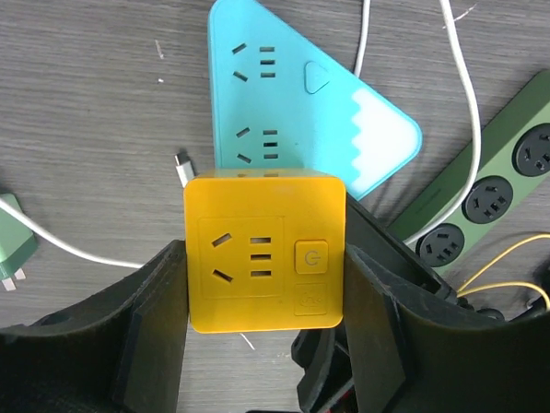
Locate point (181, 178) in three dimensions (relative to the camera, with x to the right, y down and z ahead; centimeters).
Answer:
(-6.3, -1.9, 24.6)

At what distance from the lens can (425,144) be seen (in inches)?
10.19

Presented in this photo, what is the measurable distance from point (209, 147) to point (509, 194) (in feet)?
0.686

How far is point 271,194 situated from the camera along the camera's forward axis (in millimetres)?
127

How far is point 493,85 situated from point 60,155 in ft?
0.968

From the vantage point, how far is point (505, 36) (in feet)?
0.762

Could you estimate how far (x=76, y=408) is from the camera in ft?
0.207

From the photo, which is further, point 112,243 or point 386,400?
point 112,243

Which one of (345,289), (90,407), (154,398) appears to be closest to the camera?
(90,407)

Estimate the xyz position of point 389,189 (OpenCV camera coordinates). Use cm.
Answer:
(8.6, -1.3, 27.1)

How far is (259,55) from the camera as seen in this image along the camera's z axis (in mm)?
179

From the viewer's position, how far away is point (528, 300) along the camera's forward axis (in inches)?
13.18

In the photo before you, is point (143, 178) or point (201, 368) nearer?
point (143, 178)

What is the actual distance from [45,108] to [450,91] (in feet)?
0.865

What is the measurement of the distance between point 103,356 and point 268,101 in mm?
146

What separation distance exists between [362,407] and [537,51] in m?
0.256

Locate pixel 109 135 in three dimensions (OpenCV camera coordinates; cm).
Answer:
(-10.7, -4.6, 23.3)

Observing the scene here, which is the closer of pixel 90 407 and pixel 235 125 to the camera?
pixel 90 407

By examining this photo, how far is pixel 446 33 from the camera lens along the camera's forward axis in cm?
22.7

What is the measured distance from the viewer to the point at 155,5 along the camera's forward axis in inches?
8.06

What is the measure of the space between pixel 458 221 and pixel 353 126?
12.1 cm

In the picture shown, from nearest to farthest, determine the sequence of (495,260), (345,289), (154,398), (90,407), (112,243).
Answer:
(90,407)
(154,398)
(345,289)
(112,243)
(495,260)

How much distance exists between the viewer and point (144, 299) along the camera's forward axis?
3.50 inches
